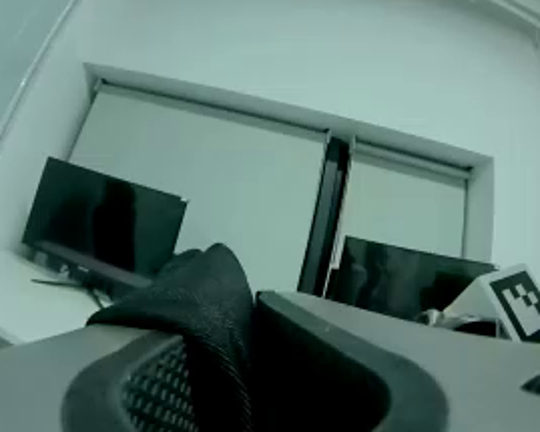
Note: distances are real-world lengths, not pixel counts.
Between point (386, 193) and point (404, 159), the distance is 0.23 m.
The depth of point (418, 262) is 1.09 m.
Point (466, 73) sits 1.53 m from the camera.
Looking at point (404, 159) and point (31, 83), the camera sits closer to point (31, 83).
